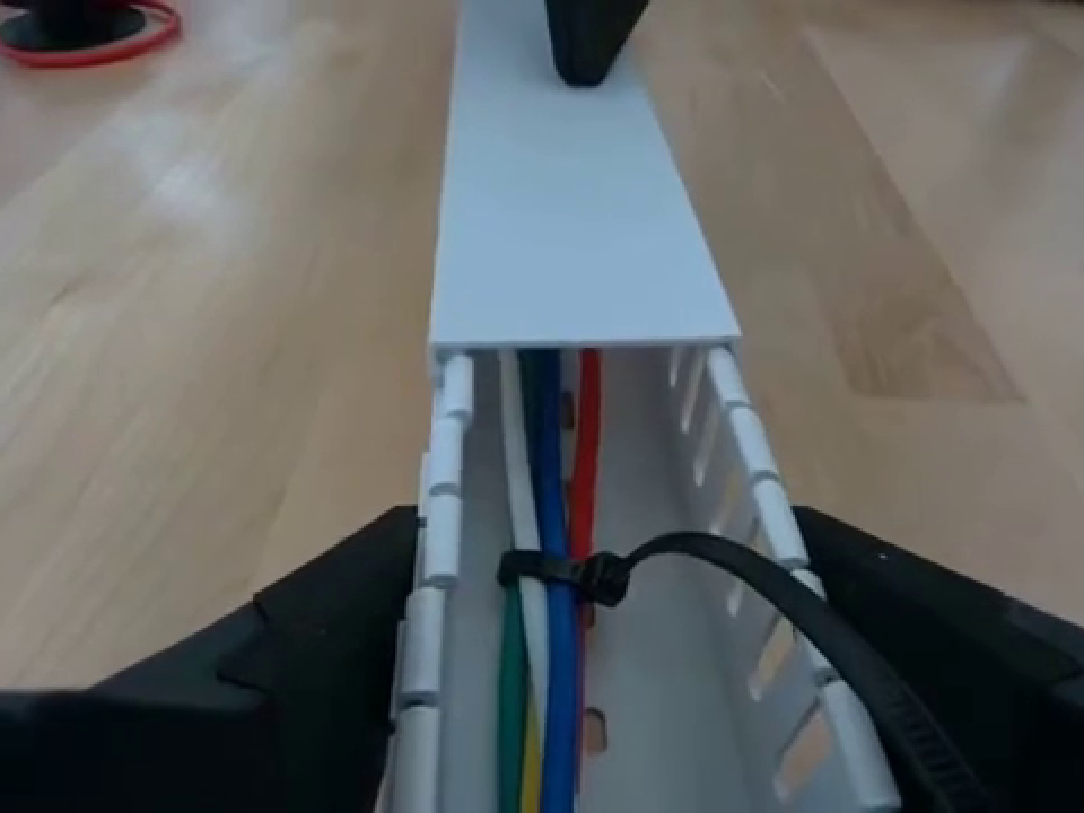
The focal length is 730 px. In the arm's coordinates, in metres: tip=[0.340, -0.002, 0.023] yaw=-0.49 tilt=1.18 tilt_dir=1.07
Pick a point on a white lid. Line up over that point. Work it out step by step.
White lid: at (577, 215)
Where the gripper would land: (604, 604)
Offset right in the picture ≈ -0.005 m
Offset up in the picture ≈ 0.062 m
Picture right, in the arm's axes = (cos(yaw), sin(yaw)) = (cos(-0.49), sin(-0.49)) = (0.882, -0.471)
Picture up, in the arm's axes = (-sin(yaw), cos(yaw)) = (0.471, 0.882)
Move = offset right × picture right + offset up × picture up = -0.005 × (0.882, -0.471) + 0.062 × (0.471, 0.882) = (0.025, 0.057) m
New position = tip + move = (0.340, -0.002) + (0.025, 0.057) = (0.365, 0.055) m
Distance to move = √(0.025² + 0.057²) = 0.062 m
Lined up to begin with (within 0.02 m)? 0.062 ≥ 0.02, so no
